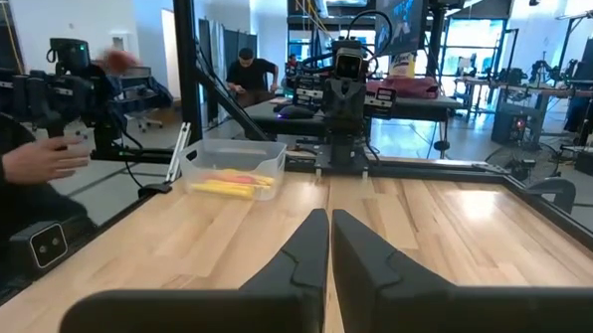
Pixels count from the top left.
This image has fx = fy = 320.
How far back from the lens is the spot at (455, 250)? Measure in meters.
0.46 metres
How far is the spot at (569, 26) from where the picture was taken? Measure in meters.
4.15 metres
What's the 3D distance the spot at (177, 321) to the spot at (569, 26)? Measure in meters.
5.76 metres
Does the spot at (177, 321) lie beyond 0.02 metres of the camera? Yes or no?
yes
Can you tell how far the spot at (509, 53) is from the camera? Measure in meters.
4.49 metres
